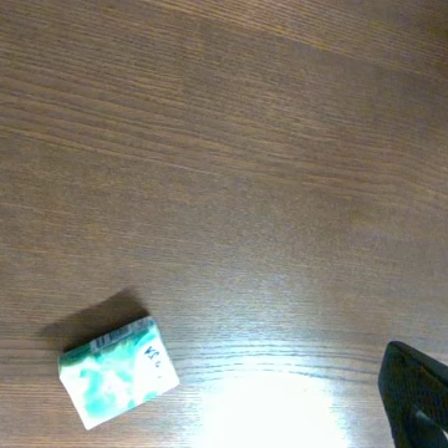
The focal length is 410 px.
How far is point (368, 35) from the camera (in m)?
0.31
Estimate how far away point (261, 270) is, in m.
0.32
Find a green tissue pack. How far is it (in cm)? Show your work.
Pixel: (116, 368)
Opposite edges: (70, 394), (164, 349)
Span in pixels = √((164 - 70)² + (394 - 349)²) = 104 px
Physical span ≈ 7.2 cm
Depth = focal length · physical span / span in pixels = 410 · 7.2 / 104 = 28.4 cm
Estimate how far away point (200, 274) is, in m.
0.31
